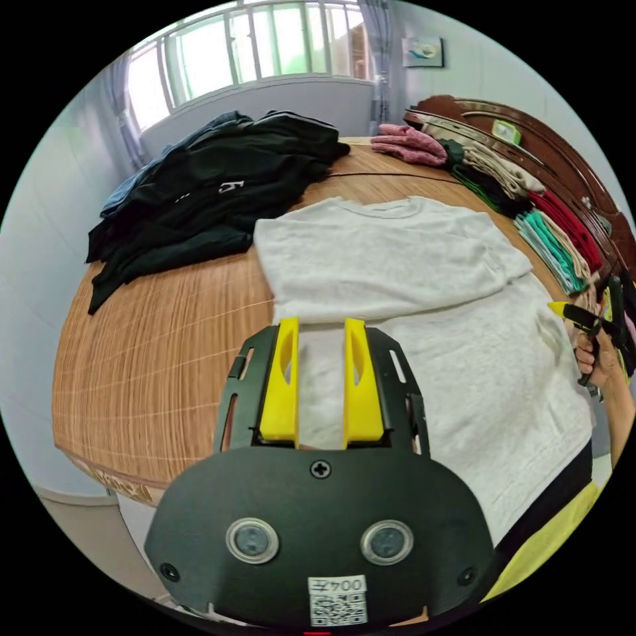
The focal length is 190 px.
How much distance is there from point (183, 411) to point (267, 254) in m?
0.353

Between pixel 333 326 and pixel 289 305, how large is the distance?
0.281ft

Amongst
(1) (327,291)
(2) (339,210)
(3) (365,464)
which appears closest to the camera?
(3) (365,464)

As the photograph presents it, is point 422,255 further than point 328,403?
Yes

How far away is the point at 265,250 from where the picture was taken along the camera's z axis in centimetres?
39.0

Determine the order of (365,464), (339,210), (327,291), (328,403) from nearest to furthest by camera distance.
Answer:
1. (365,464)
2. (328,403)
3. (327,291)
4. (339,210)

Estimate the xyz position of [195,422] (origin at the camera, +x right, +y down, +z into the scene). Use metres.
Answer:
(-0.207, 0.160, 0.241)

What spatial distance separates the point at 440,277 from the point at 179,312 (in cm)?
57.8

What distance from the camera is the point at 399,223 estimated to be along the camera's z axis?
45.3 cm

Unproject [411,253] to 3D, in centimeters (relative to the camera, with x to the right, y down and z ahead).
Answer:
(20.8, -16.3, 38.0)

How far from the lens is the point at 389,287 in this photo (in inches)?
13.33

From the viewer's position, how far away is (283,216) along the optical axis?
0.446 meters

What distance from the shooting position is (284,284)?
13.59 inches

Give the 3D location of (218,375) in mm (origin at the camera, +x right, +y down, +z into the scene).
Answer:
(-172, 85, 280)

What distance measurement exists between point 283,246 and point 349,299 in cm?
19.5

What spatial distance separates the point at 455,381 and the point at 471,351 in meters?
0.071

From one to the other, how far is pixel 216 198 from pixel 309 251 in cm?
34.5

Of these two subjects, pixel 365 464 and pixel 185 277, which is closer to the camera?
pixel 365 464

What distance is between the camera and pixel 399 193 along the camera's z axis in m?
0.561

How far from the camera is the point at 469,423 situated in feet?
0.697

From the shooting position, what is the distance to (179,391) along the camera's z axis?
0.871 ft

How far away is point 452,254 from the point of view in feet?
1.233
